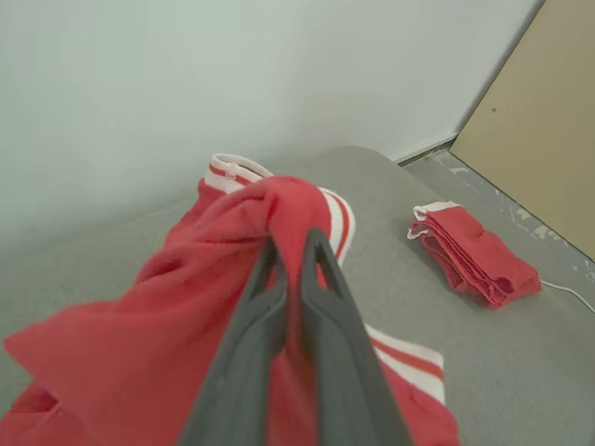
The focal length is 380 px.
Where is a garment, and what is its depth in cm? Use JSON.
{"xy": [487, 271], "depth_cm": 45.2}
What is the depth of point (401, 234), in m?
0.52
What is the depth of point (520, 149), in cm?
117.3
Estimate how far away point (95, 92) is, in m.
0.44
